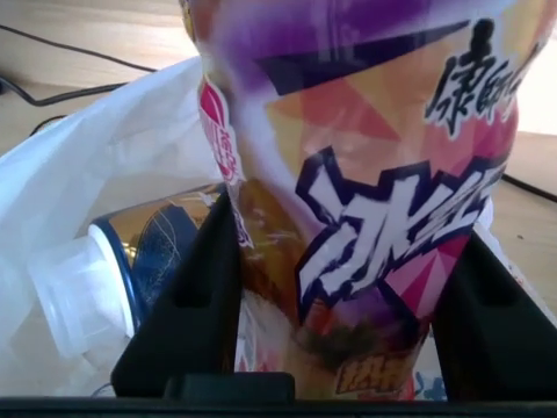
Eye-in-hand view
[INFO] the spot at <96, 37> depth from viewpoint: 0.437 metres
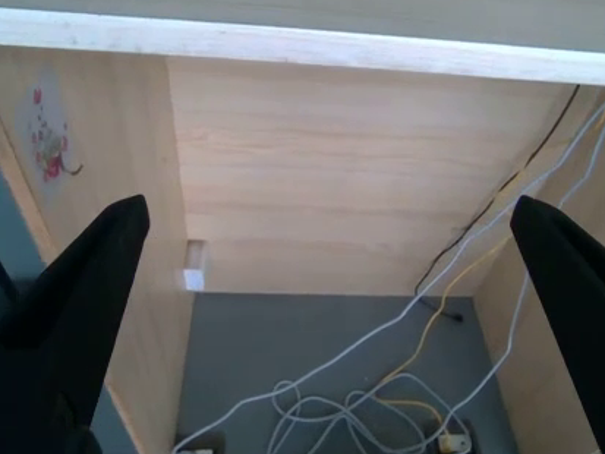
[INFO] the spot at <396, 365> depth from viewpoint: 1.188 metres
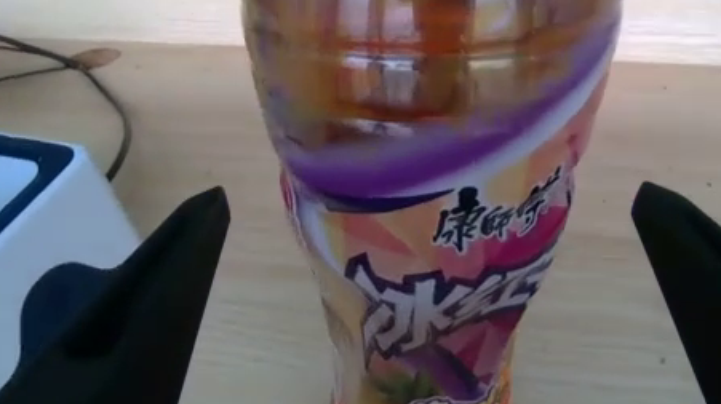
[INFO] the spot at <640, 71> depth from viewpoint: 0.404 metres
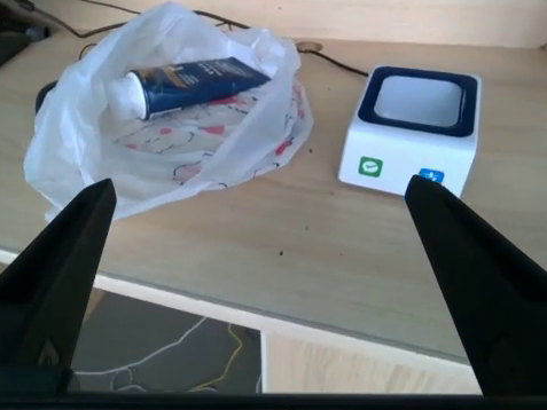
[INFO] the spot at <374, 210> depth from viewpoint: 0.351 metres
